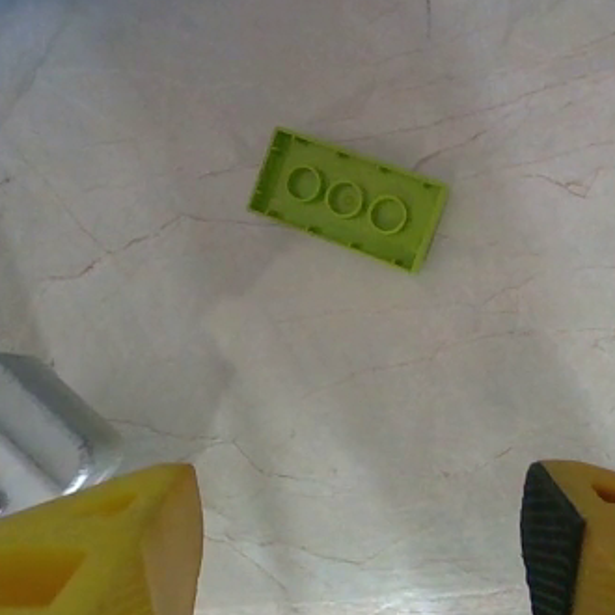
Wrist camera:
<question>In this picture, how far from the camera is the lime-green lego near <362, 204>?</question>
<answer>Approx. 0.252 meters.</answer>
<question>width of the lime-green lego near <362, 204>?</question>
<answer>Approx. 0.031 meters.</answer>
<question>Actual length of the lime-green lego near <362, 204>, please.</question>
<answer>Approx. 0.065 meters.</answer>
